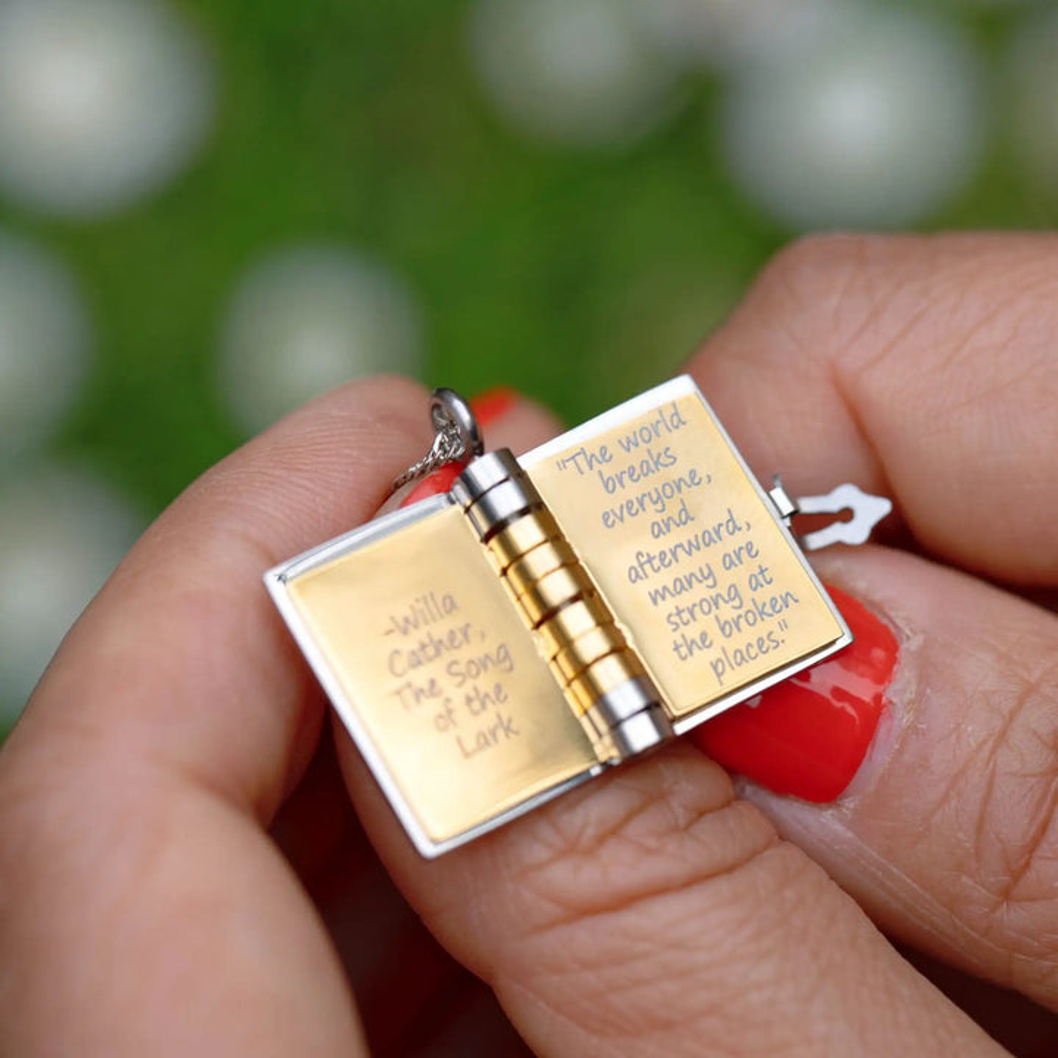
How far should the jaws open to grab the right gold page at (x=685, y=551)?
0.01 m
check: width of the left gold page at (x=438, y=676) < 0.022 m? (yes/no)
yes
What is the length of the right gold page at (x=685, y=551) at its widest or tallest, whichever is longer?
0.02 m
How long is the book spine at (x=562, y=609) from one end to the other?
0.02 m
What is the length of the open book charm at (x=557, y=612) at its widest or tallest, whichever is longer?
0.03 m
What's the physical length of the left gold page at (x=438, y=676)?
0.02 m
